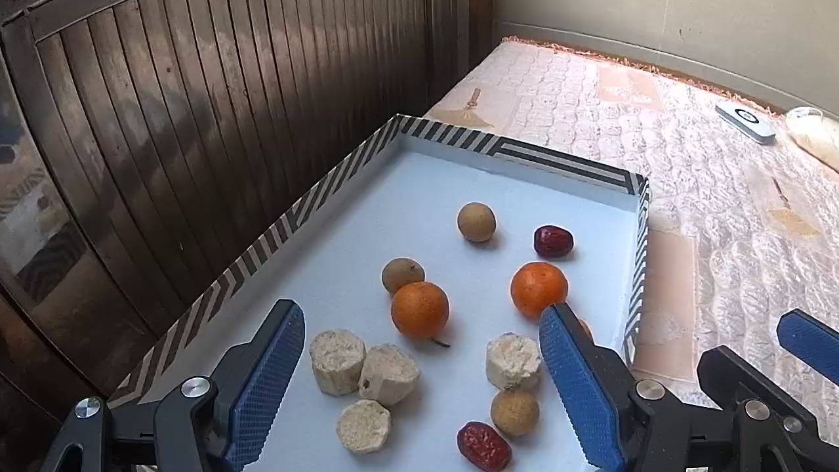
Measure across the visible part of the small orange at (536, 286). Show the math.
Physical size ~ 3.3 cm
Endpoints: (513, 302), (561, 271)
Size in pixels = sqrt((561 - 513)**2 + (302 - 271)**2) = 57 px
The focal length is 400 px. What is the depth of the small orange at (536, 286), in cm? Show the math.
Depth = focal length * physical size / size in pixels = 400 * 3.3 / 57 = 23.2 cm
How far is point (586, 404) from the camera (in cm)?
7.7
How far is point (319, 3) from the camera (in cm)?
39.5
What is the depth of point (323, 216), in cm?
29.1
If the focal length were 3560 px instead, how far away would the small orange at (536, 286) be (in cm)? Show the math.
Depth = focal length * physical size / size in pixels = 3560 * 3.3 / 57 = 206.1 cm
